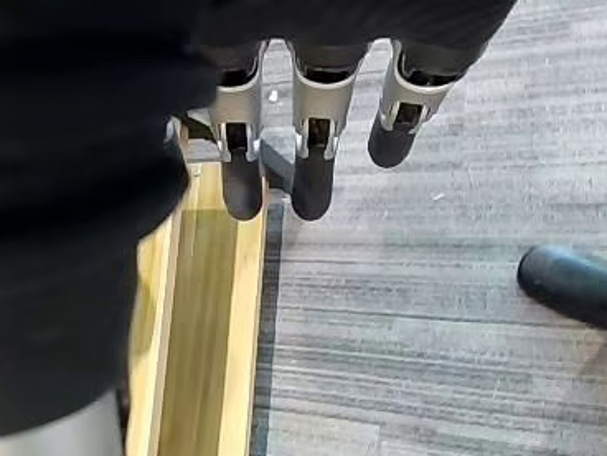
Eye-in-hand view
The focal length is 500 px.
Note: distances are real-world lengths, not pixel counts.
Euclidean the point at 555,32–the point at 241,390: 523 millimetres
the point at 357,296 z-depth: 596 millimetres
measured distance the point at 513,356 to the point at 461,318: 64 millimetres
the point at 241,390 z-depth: 525 millimetres
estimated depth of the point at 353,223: 611 millimetres
